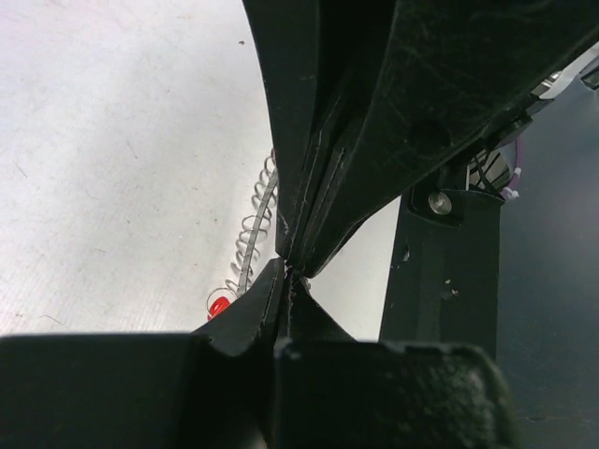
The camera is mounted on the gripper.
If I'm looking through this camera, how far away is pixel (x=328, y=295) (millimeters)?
369 mm
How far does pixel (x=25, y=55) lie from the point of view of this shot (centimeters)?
38.7 cm
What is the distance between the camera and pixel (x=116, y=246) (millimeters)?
339 mm
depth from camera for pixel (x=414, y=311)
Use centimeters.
38.2 cm
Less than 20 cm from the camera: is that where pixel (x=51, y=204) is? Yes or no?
no
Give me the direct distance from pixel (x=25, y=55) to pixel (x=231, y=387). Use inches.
19.1 in
